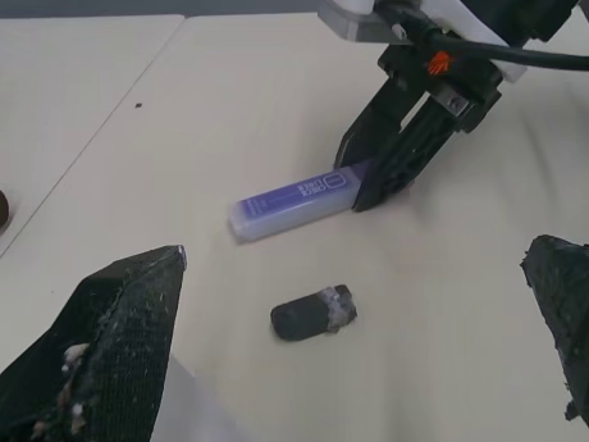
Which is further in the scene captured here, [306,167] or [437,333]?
[306,167]

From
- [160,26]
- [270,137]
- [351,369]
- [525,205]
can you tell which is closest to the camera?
[351,369]

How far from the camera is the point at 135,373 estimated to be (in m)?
0.075

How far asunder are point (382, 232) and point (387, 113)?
0.222 feet

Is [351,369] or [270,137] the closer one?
[351,369]

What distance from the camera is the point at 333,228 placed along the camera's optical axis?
0.276m

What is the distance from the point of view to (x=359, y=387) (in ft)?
0.691

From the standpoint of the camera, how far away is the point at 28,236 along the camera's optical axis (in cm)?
30.7

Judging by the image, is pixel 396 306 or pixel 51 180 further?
pixel 51 180

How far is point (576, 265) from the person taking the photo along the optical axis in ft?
0.265

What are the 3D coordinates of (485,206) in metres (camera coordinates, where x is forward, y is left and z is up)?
(0.274, -0.105, 0.008)

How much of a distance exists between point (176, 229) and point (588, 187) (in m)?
0.236

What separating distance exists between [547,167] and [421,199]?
0.267 feet

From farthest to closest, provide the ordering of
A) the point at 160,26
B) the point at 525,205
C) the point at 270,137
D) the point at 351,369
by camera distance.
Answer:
the point at 160,26 → the point at 270,137 → the point at 525,205 → the point at 351,369

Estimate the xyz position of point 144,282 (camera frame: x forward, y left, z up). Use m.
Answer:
(0.081, 0.024, -0.010)

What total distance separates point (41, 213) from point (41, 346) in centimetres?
28.6

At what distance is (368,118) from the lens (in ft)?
0.938

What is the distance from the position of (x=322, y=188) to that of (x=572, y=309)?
0.664 ft

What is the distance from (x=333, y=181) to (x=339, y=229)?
28mm

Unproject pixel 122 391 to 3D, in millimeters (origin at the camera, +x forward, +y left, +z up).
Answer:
(70, 24, -23)

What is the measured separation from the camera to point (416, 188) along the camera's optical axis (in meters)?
0.289

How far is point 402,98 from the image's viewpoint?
0.270m

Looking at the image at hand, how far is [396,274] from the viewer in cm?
24.9
